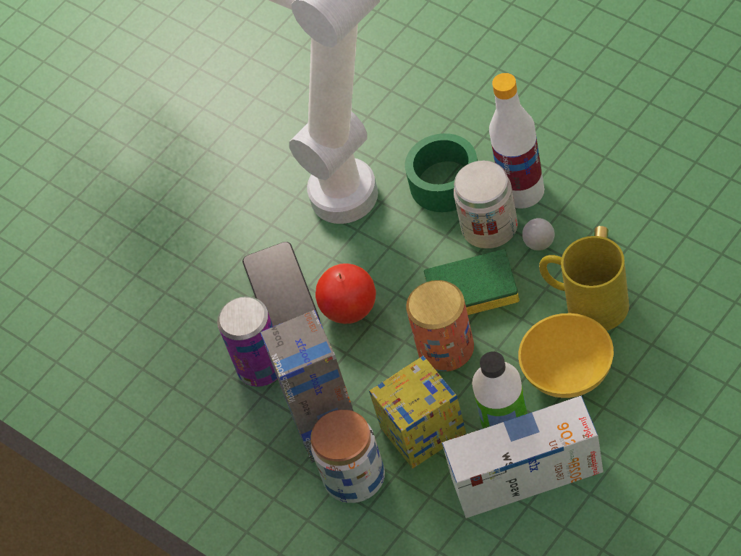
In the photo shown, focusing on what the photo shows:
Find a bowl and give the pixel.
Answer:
(566,355)

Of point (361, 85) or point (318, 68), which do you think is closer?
point (318, 68)

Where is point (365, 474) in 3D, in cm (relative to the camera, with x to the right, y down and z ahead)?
(-0.6, 24.1, 249.9)

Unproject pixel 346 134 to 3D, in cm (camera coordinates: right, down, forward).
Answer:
(-3.1, -18.9, 267.6)

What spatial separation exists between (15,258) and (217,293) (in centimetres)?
30.8

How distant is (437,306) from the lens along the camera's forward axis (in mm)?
2562

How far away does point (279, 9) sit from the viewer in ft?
9.994

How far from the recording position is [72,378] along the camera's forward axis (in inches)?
107.30

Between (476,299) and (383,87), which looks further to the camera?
(383,87)

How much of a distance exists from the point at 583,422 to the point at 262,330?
1.398ft

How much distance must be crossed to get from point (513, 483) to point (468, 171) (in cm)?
44.3

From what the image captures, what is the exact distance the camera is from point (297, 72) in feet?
9.740

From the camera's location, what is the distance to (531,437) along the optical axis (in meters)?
2.454

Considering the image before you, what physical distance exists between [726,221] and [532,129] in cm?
28.8

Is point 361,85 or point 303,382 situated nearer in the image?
point 303,382

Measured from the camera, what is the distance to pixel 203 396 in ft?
8.777

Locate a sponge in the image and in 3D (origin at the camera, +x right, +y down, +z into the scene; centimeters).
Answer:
(480, 280), at (14.4, 0.3, 267.7)

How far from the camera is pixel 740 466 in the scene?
8.166ft

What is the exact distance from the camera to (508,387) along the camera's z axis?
2.471 m
